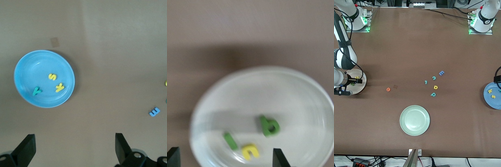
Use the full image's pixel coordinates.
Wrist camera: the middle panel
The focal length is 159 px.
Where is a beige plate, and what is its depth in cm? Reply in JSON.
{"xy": [310, 101], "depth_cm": 21.2}
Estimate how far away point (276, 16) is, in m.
0.18
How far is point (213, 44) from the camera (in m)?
0.20
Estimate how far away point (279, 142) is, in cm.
23.9
